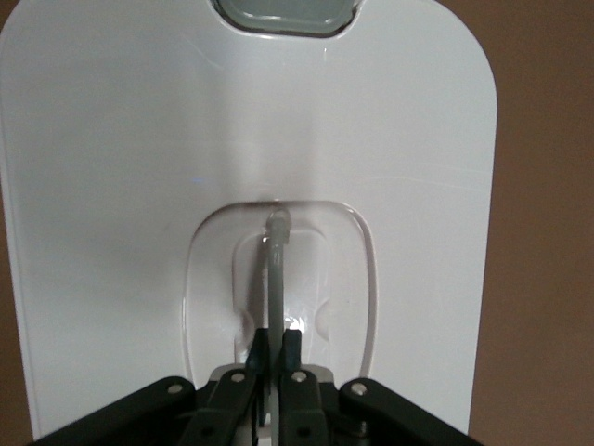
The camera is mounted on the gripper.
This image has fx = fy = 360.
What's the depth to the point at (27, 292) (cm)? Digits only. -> 15.9
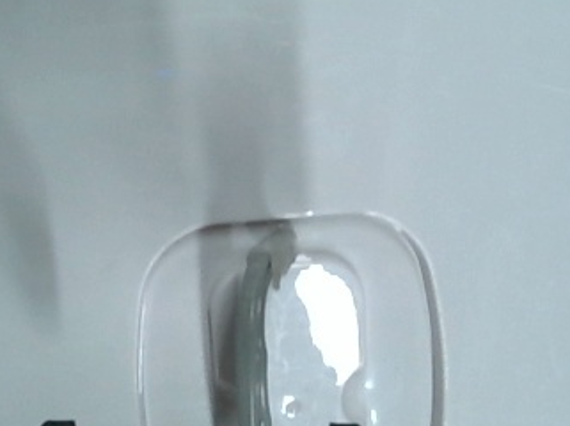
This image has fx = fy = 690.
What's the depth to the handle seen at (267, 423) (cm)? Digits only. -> 21.1
